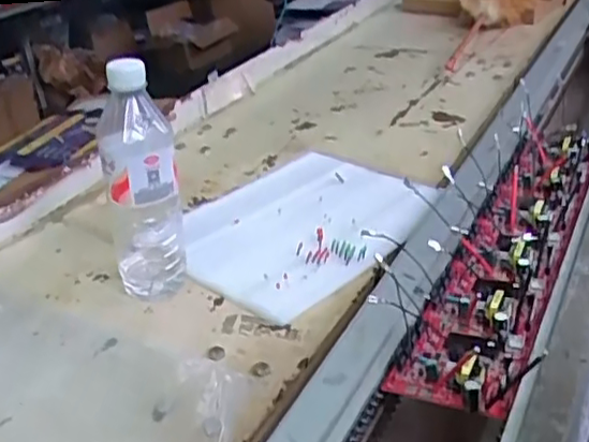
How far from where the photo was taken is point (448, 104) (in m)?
1.093

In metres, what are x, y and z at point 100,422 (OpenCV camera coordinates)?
(-0.148, 0.153, 0.524)

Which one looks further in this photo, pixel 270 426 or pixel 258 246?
pixel 258 246

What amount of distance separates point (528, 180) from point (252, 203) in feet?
1.045

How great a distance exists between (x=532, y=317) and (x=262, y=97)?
2.194ft

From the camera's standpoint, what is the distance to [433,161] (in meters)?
0.991

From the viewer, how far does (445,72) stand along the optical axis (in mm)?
1077

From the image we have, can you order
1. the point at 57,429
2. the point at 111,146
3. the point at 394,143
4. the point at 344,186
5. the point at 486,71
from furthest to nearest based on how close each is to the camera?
the point at 486,71, the point at 394,143, the point at 344,186, the point at 111,146, the point at 57,429

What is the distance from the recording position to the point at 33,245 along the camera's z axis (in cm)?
77.5

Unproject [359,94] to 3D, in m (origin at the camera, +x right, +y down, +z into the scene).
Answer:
(0.102, -0.197, 1.081)

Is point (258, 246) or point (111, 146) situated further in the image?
point (258, 246)

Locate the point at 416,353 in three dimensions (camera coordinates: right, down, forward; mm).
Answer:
(98, 106, 554)

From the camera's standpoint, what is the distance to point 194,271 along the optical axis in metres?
0.689

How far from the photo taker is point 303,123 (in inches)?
39.41

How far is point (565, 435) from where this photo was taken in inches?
17.56

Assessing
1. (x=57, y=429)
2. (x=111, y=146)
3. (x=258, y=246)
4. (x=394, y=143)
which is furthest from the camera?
(x=394, y=143)

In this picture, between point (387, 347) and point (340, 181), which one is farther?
point (340, 181)

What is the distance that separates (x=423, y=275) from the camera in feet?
2.016

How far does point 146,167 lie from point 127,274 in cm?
12.9

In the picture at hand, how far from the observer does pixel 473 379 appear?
50.0 cm

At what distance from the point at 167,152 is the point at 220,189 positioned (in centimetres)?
27.3

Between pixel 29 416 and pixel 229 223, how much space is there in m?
0.297

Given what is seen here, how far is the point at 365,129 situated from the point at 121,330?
51.3 centimetres
